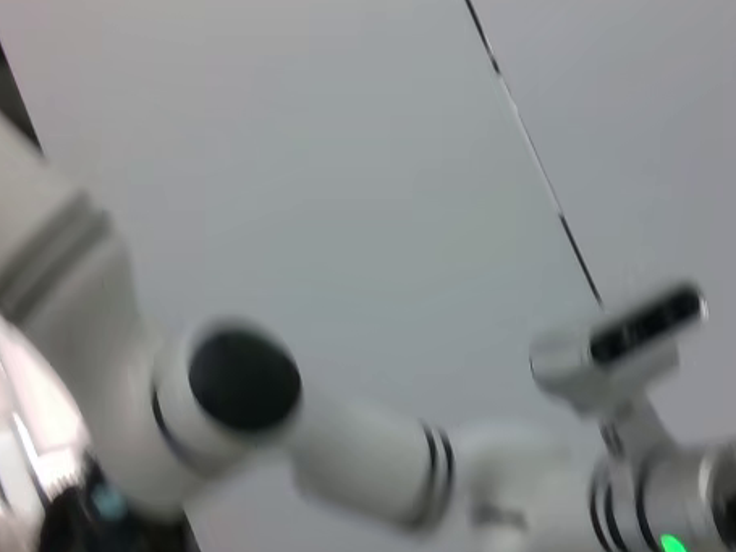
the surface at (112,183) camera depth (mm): 909
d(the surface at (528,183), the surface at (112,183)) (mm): 378
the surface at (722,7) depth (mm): 820
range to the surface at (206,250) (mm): 893
